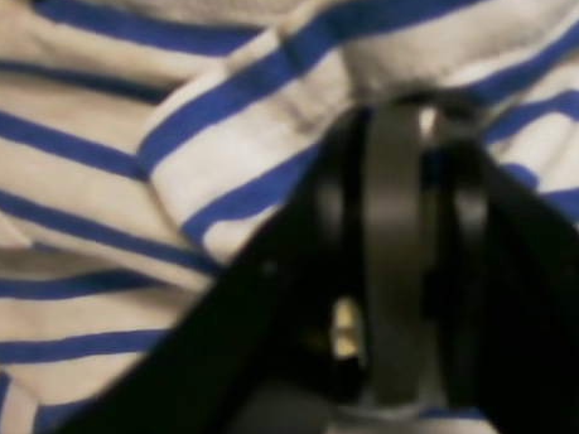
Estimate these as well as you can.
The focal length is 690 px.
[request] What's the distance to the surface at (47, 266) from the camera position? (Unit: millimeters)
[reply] 197 mm.
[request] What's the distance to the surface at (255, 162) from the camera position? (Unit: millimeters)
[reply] 131 mm.
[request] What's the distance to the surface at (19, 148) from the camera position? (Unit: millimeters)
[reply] 168 mm.
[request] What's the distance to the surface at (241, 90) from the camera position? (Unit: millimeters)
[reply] 127 mm.
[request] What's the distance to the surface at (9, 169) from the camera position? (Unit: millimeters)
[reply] 169 mm.
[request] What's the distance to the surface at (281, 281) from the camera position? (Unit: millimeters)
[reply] 81 mm.
